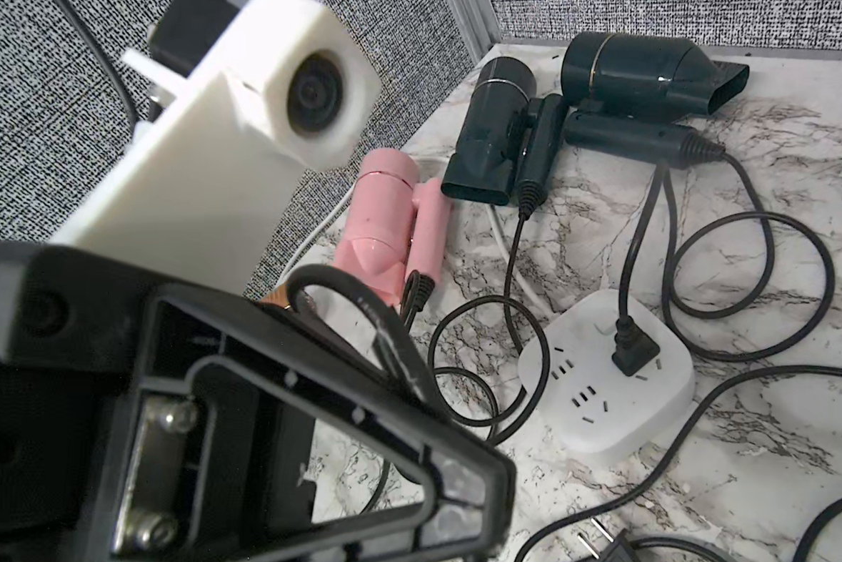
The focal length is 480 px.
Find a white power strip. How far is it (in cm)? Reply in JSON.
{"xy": [603, 410], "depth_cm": 30.8}
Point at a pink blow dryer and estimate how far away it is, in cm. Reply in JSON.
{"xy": [389, 249], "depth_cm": 46.2}
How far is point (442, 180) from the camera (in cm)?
51.1
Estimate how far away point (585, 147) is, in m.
0.48
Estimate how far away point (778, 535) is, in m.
0.26
